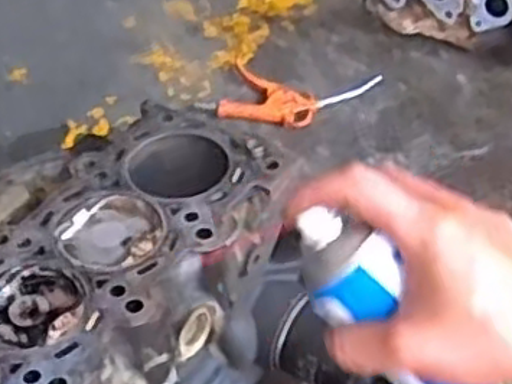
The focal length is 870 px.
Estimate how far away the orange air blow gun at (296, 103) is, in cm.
111.1
